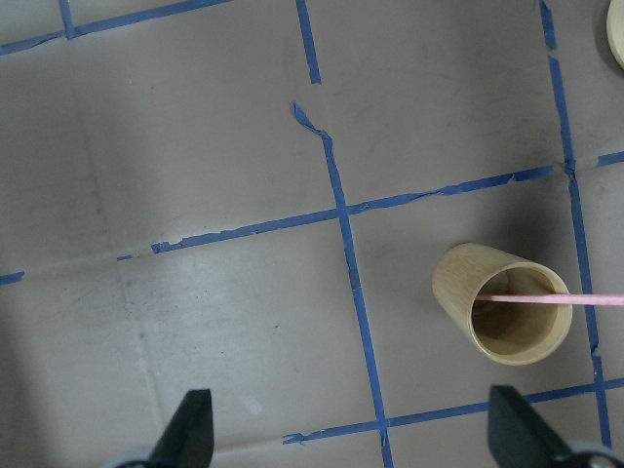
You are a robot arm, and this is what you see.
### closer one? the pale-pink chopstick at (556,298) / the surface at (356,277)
The pale-pink chopstick at (556,298)

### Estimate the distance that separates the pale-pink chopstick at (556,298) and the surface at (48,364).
About 52.3 centimetres

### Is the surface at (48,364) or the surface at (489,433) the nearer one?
The surface at (489,433)

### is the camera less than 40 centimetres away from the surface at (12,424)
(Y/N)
N

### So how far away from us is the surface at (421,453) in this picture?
About 50.0 centimetres

